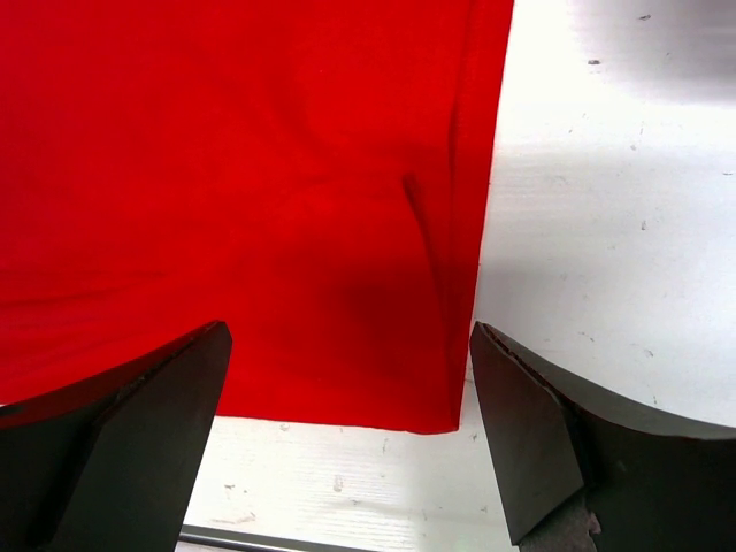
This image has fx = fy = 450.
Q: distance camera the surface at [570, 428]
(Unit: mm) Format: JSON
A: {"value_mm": 78}
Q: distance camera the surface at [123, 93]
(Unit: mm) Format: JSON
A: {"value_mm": 218}
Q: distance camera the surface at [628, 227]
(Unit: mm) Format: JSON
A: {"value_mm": 202}
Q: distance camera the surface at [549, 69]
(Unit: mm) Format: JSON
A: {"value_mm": 184}
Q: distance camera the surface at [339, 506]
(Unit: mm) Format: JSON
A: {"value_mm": 298}
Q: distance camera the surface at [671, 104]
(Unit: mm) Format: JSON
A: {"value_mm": 181}
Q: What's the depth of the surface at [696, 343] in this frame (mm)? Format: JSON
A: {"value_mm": 216}
